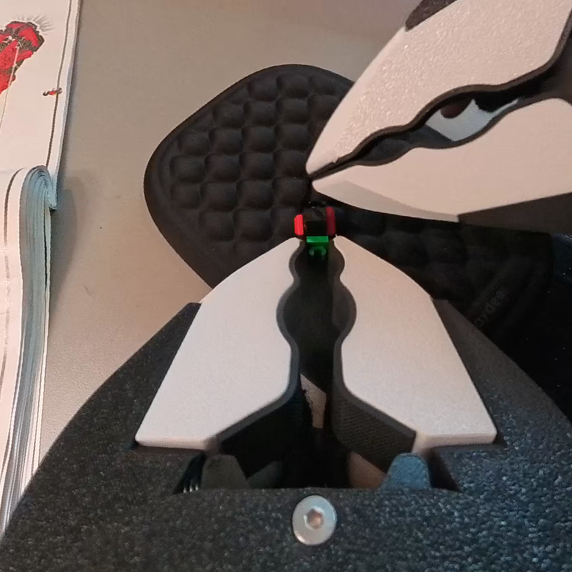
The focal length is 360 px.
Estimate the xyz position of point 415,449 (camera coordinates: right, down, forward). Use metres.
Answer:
(0.023, 0.028, 0.063)

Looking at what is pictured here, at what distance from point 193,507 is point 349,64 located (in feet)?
0.77

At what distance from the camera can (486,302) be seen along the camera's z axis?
133 mm

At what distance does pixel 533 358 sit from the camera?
5.35 inches

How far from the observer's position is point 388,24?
21.9 centimetres

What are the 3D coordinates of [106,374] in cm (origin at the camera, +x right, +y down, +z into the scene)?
(-7.3, 3.6, 16.1)

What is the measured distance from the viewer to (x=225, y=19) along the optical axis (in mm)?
235

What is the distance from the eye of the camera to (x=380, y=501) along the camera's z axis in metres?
0.05

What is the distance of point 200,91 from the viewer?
0.21 metres

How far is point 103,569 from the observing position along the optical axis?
5.0 centimetres

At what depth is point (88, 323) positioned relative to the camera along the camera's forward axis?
6.68 inches

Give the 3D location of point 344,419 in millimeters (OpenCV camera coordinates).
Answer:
(12, 26, 73)

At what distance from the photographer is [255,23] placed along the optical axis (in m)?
0.23
